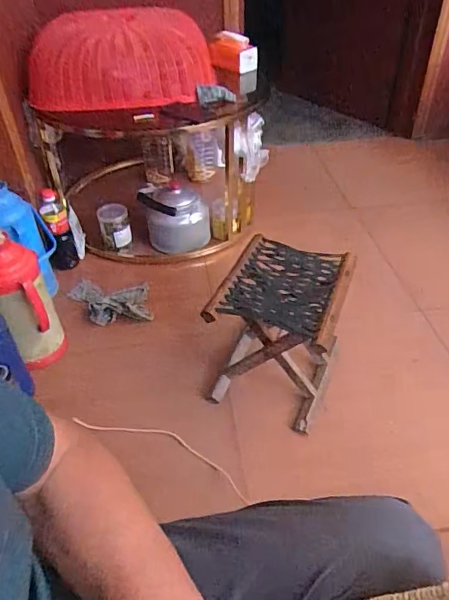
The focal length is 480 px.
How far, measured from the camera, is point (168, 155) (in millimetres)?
1890

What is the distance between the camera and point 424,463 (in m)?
1.00

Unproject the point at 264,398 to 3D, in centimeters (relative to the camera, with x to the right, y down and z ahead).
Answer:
(9.5, 23.4, 113.2)

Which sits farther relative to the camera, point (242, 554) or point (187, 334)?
point (187, 334)

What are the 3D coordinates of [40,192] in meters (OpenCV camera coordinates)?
(-0.528, -0.308, 1.366)

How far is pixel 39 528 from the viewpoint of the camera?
0.37 metres

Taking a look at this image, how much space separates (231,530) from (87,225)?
1.27 m

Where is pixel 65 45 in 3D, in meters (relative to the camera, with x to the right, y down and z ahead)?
(-0.460, -0.735, 1.377)

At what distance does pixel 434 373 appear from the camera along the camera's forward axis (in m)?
1.17

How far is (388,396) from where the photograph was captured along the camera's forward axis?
1.15m

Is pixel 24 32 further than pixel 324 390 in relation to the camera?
Yes

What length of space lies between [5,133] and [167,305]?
624 mm

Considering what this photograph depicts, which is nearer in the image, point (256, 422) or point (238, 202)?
point (256, 422)

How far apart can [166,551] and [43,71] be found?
149.5 cm

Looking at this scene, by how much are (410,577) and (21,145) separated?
129.9cm

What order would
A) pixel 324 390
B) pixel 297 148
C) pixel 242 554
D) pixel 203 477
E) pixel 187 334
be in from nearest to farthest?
pixel 242 554
pixel 203 477
pixel 324 390
pixel 187 334
pixel 297 148

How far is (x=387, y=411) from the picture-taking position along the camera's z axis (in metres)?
1.12

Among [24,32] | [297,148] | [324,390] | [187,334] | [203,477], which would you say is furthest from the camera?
[297,148]

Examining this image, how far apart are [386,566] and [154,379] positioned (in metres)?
0.85

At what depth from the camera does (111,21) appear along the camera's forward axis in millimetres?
1322

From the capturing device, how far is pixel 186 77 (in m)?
1.33

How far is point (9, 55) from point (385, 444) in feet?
5.13

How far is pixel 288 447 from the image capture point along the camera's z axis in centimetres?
107.6
